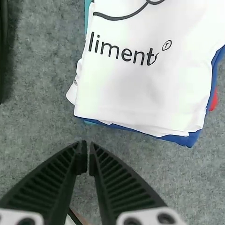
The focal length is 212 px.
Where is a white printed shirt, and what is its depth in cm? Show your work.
Pixel: (153, 65)
Edges: (85, 40), (217, 73)
Apparent size = √((217 - 85)² + (73 - 40)²) = 136 px
Real size ≈ 13.5 cm
Depth = focal length × real size / apparent size = 212 × 13.5 / 136 = 21.0 cm
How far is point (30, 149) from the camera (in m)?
0.26
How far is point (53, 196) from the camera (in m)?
0.09
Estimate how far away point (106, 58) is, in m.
0.20
